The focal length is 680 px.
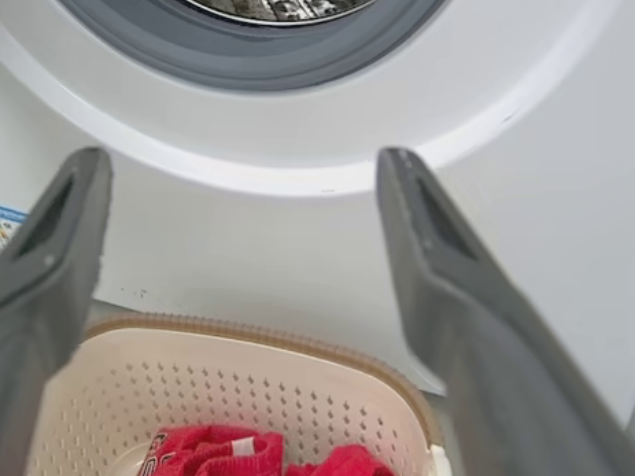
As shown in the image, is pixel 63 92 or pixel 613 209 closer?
pixel 613 209

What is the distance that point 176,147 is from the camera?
53.4cm

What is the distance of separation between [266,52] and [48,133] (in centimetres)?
22.0

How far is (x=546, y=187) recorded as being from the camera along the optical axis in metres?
0.43

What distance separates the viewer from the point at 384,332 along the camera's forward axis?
59.0cm

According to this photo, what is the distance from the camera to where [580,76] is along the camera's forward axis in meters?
0.38

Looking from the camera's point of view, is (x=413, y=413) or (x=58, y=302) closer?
(x=58, y=302)

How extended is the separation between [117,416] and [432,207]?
0.55 meters

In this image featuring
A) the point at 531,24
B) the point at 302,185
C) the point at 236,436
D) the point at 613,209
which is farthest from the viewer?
the point at 236,436

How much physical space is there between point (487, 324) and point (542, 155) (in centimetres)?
36.0

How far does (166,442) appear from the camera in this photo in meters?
0.58

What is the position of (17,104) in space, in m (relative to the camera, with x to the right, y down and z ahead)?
(-0.256, -0.111, 0.540)

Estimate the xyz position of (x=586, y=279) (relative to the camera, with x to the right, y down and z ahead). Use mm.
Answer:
(175, 25, 480)

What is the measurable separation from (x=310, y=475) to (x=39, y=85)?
1.226 feet

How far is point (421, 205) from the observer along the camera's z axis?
0.315ft

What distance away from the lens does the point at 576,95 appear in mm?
383

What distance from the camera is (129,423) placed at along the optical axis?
60.3cm

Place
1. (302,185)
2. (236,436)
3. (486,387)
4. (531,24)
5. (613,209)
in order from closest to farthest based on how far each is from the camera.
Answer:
1. (486,387)
2. (531,24)
3. (613,209)
4. (302,185)
5. (236,436)

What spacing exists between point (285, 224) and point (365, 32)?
177mm

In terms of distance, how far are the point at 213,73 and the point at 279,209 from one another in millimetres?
117

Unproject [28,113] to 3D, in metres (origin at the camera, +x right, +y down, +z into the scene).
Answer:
(-0.246, -0.104, 0.541)

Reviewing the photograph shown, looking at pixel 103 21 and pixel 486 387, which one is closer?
pixel 486 387

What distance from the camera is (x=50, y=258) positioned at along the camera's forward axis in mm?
86
